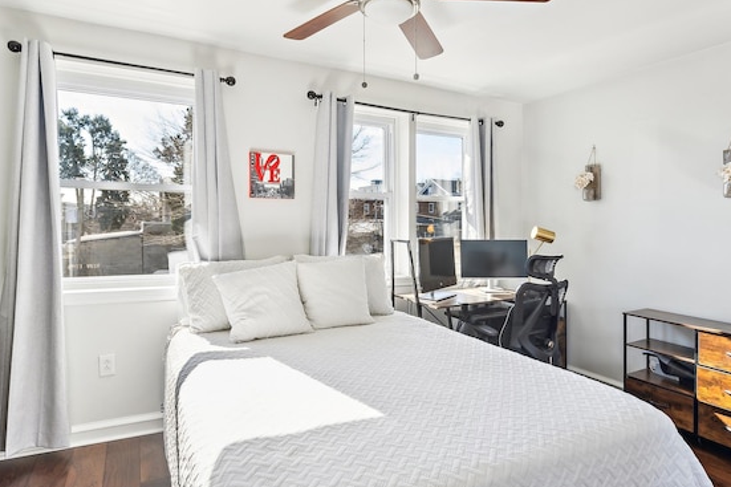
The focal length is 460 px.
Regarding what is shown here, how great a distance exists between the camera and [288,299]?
254cm

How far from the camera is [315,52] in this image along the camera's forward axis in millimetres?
3100

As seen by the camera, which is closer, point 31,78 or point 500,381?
point 500,381

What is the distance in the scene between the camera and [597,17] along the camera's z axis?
2.59m

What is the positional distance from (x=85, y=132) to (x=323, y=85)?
1.58 metres

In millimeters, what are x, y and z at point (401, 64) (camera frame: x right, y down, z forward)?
(262, -1312, 3340)

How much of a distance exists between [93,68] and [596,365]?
420 centimetres

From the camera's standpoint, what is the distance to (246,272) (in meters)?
2.56

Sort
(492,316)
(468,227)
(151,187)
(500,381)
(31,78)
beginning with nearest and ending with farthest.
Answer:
1. (500,381)
2. (31,78)
3. (151,187)
4. (492,316)
5. (468,227)

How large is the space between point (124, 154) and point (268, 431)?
225cm

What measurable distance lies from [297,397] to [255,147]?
1984mm

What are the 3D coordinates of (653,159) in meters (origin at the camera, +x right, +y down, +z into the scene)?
(2.08, -0.60, 3.32)

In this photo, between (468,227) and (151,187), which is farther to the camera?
(468,227)

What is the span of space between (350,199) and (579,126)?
2.03m

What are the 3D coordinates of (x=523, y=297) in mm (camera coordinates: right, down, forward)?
(983, 338, 2864)

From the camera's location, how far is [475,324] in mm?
3299

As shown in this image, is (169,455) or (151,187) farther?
(151,187)

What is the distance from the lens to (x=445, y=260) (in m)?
3.61

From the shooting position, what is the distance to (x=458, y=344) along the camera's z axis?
2.28 metres

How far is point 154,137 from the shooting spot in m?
2.94

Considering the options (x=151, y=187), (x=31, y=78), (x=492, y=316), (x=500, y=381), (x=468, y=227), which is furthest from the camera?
(x=468, y=227)

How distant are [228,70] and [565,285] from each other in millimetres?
2616

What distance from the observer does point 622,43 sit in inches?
116
